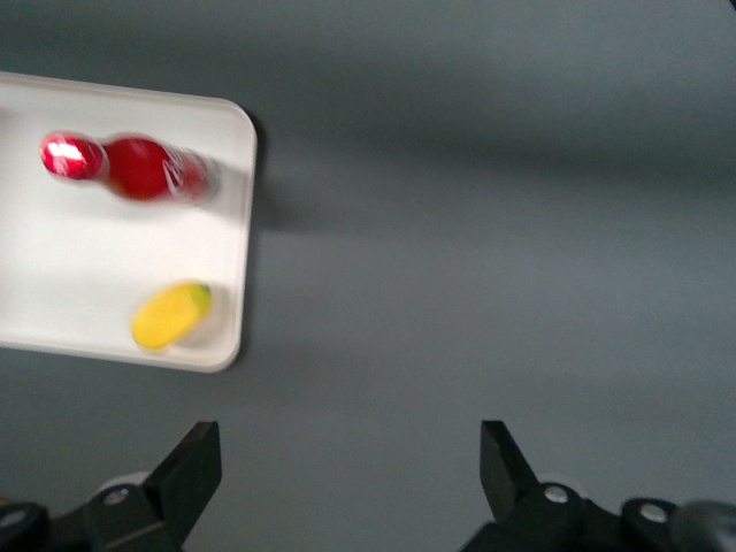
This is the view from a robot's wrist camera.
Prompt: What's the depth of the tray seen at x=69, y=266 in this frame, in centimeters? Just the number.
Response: 44.8

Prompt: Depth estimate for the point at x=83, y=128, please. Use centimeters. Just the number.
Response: 43.0

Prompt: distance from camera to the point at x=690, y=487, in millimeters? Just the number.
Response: 484

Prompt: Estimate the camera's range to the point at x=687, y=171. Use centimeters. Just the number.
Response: 44.1

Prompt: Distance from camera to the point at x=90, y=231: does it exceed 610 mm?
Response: no

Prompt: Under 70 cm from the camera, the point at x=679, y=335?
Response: yes

